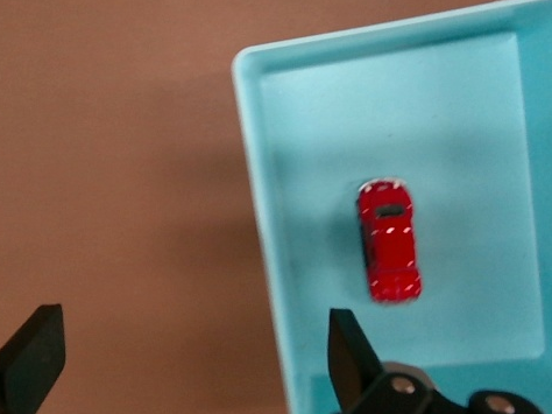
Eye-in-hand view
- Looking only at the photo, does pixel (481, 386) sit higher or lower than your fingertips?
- Lower
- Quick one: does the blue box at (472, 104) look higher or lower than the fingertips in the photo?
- Higher
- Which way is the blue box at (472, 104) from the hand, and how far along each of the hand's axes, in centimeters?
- Right 22.2 cm, up 7.8 cm and forward 23.2 cm
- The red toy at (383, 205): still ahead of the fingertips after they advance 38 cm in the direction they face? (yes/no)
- No
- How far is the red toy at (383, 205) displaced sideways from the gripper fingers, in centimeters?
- Right 14.1 cm
